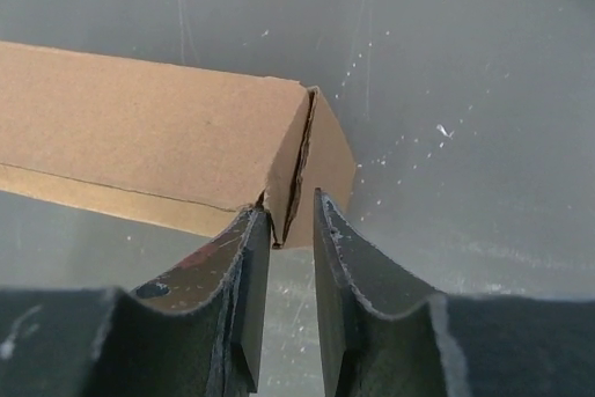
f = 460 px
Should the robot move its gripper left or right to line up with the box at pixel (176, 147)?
left
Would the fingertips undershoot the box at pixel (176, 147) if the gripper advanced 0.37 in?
yes
